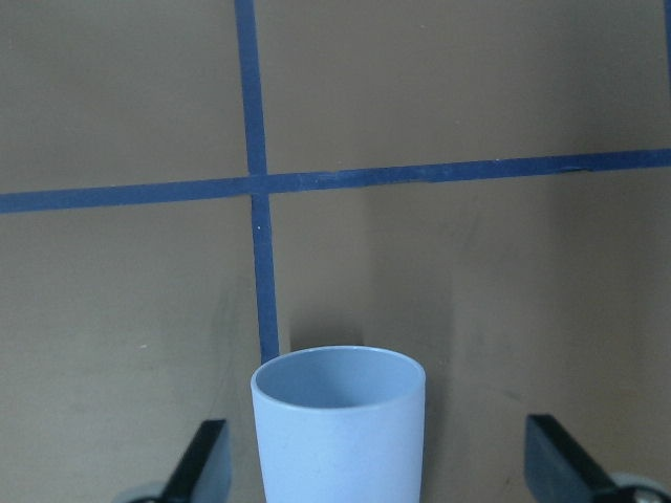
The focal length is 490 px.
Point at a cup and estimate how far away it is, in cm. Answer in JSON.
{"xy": [320, 445], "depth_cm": 18.0}
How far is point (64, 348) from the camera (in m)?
0.245
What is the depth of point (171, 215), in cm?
24.6
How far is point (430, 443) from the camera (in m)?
0.257
